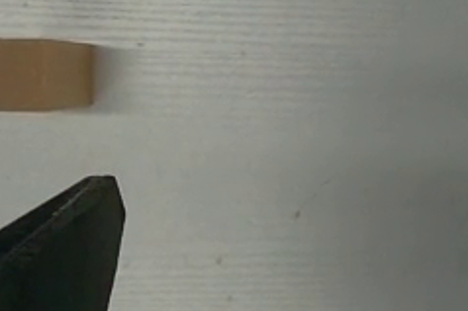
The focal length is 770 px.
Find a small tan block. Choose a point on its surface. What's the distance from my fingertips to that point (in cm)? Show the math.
Where the fingertips would meet: at (293, 194), depth ≈ 14.9 cm
Small tan block: at (38, 73), depth ≈ 25.6 cm
Ahead = object depth − fingertip depth = 25.6 − 14.9 = 10.7 cm
Right of the fingertips ≈ -8.5 cm
Down from the fingertips ≈ -2.5 cm
Distance = √(ahead² + right² + down²) = √(10.7² + (-8.5)² + (-2.5)²) = 13.9 cm
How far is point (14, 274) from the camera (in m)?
0.10
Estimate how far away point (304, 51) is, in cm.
30.1
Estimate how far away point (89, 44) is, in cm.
30.4
